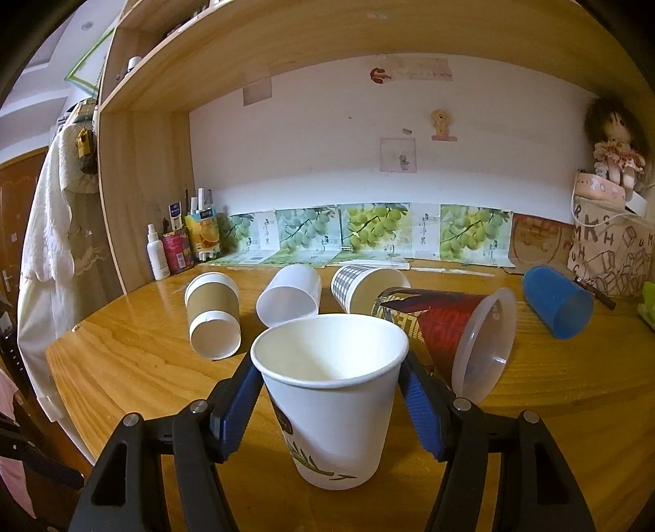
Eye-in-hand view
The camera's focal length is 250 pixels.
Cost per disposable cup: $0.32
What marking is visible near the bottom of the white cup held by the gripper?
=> A green leafy sprig is printed near the bottom of the cup.
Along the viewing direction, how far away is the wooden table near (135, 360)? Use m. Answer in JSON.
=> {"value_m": 0.229}
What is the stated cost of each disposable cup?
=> $0.32
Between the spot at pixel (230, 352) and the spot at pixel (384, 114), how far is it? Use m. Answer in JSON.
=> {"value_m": 0.482}
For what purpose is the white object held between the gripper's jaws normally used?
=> Holding beverages for drinking
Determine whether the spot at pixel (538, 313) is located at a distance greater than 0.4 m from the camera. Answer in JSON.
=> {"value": false}
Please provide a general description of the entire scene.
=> A gripper with dark arms and blue pads is positioned around a white cup at a wooden table, on which several other cups lie on their sides. Behind them are a strip of pictures showing green foliage and fruit, a pale wall with a few stickers, and a wooden shelf overhead. A doll sits on a patterned container at the right, while small bottles and containers stand at the left.
